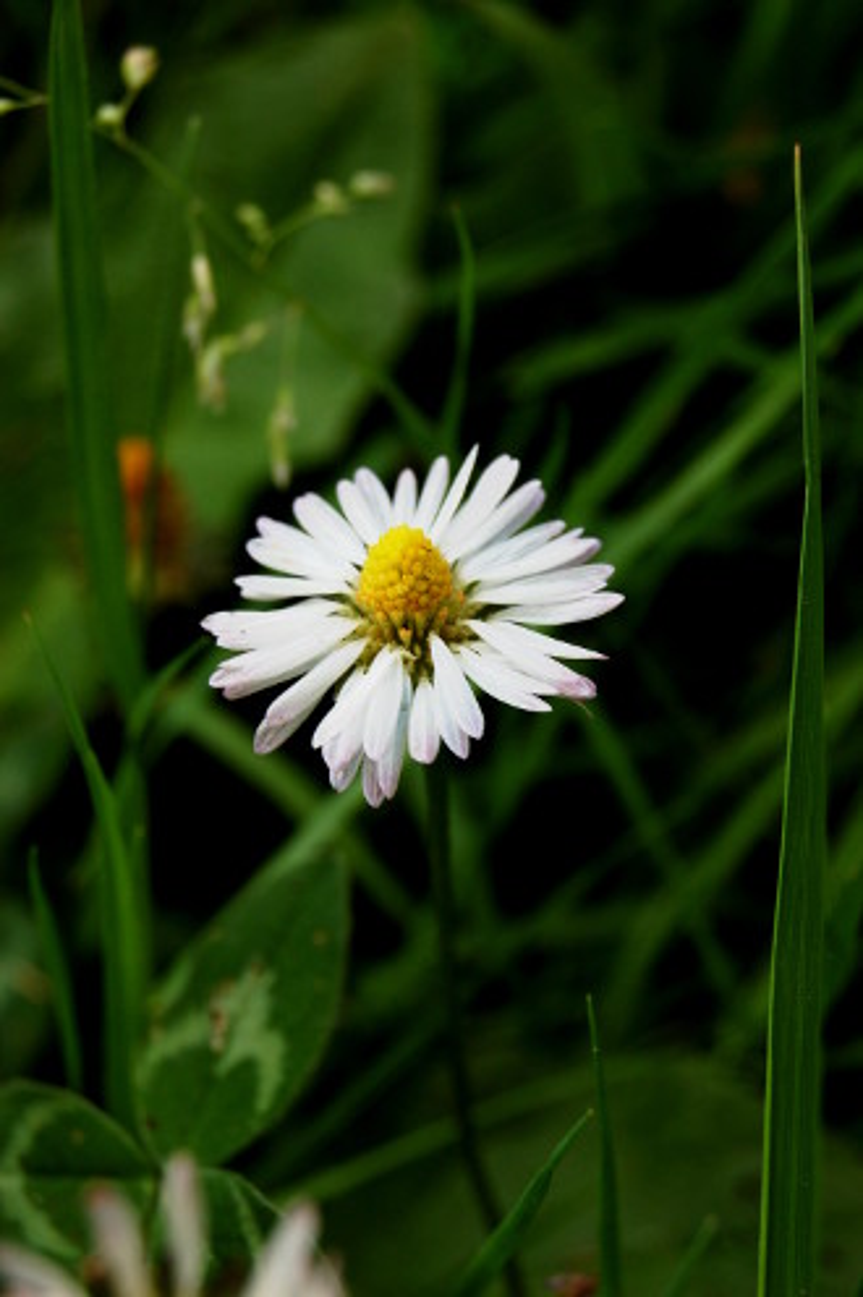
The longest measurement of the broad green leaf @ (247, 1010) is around 0.019 m.
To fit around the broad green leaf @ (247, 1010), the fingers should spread 0.010 m.
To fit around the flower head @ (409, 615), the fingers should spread 0.021 m.
